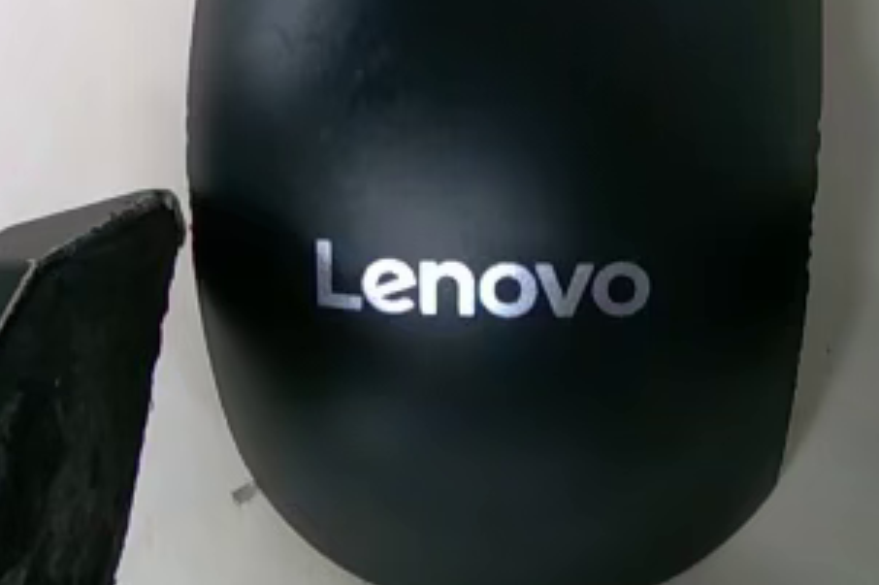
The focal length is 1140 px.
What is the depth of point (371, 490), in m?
0.090
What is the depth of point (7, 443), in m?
0.066
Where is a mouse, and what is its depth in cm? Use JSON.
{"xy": [507, 45], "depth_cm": 8.8}
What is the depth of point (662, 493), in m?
0.089
